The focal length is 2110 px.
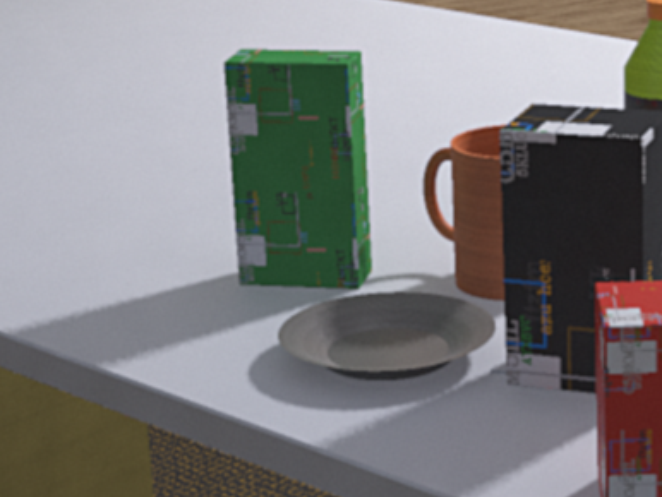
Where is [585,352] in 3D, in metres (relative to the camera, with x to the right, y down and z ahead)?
(0.157, 0.064, 1.297)

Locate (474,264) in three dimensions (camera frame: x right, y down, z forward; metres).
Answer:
(0.100, 0.011, 1.478)

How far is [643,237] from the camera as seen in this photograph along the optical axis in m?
1.259

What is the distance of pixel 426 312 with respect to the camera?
142.8 centimetres

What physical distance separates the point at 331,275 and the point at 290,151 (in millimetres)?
95

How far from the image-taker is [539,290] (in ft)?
4.251

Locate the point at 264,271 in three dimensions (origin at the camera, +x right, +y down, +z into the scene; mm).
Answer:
(-47, 17, 1526)

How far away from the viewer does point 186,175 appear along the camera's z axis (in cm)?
180.4

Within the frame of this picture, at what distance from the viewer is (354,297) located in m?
1.444

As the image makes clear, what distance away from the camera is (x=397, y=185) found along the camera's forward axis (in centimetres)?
174.6

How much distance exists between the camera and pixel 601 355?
1121mm

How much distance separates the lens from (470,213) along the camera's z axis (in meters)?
1.467

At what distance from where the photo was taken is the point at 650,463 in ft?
3.658
